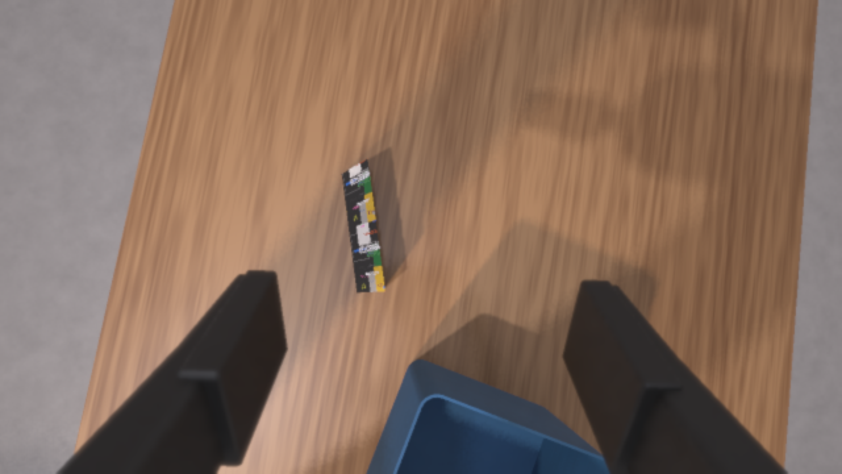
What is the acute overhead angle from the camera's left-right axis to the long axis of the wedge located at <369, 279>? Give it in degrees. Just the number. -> 82
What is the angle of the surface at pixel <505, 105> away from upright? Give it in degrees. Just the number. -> 90
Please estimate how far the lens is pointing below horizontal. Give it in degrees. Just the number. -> 83
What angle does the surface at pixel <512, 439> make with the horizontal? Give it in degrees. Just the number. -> 0
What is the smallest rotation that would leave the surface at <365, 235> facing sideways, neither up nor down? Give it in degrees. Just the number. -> 29
